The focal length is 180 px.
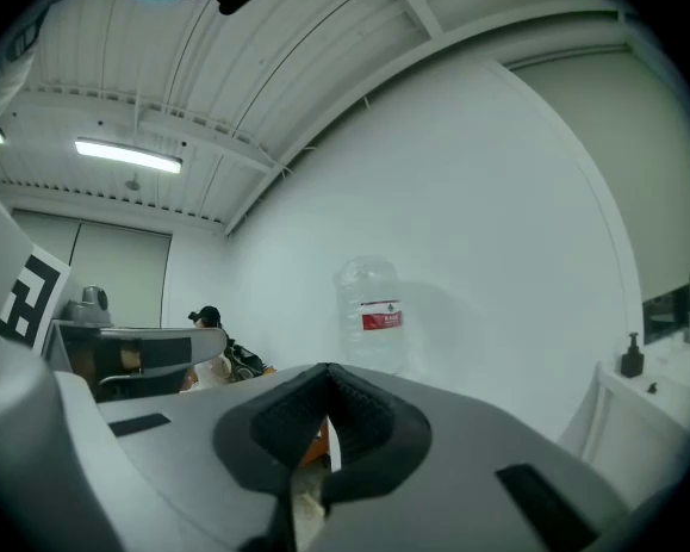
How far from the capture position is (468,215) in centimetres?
67.0

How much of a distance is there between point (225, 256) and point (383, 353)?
3123 millimetres

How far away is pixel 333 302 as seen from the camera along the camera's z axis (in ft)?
3.706

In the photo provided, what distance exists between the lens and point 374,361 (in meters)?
0.597

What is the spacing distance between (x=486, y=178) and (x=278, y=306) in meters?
1.685

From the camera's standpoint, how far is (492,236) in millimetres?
604

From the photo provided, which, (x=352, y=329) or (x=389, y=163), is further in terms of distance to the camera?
(x=389, y=163)

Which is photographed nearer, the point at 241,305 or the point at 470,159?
the point at 470,159

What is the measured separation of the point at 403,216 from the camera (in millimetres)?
875

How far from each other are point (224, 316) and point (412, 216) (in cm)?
296.8

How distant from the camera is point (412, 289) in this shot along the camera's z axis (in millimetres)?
808

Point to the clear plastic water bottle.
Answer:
(366, 286)

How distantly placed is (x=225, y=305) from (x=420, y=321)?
9.415 ft

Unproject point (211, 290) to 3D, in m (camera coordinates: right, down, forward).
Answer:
(-2.126, 0.233, 2.437)

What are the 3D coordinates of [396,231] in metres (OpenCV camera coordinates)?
(0.264, -0.226, 0.895)

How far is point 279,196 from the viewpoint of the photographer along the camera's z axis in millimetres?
1795

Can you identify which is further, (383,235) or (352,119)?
(352,119)

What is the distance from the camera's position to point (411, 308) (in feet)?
2.620

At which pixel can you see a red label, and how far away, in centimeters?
(381,317), 62.1 centimeters
